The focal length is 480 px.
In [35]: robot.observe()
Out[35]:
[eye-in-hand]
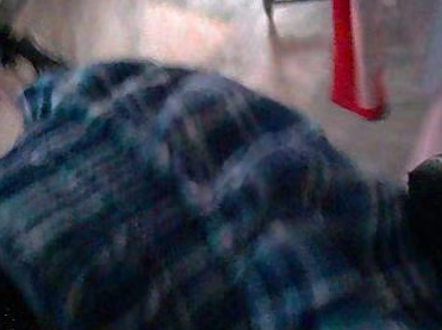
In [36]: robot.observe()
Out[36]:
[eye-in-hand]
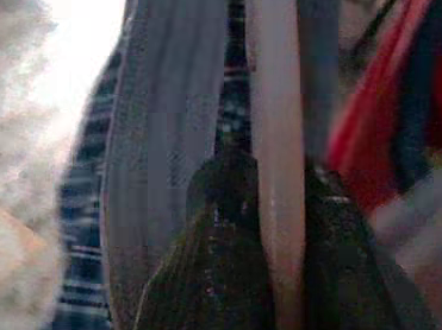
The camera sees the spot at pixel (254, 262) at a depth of 6.3cm.
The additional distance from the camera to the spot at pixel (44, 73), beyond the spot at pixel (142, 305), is 111.9cm.
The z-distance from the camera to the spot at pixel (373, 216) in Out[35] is 8.5cm.
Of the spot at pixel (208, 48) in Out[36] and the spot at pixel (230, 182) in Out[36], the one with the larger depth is the spot at pixel (208, 48) in Out[36].
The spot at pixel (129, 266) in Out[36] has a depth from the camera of 11.1cm.
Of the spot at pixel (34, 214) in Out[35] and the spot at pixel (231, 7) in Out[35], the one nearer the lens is the spot at pixel (34, 214) in Out[35].
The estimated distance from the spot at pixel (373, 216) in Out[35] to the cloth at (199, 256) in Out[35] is 3.2cm.
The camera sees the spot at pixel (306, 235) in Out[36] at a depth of 6.8cm.
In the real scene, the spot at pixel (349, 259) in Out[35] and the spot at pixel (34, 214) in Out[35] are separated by 4.8cm, point to point.
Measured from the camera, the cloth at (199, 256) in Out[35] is 7.5cm away.
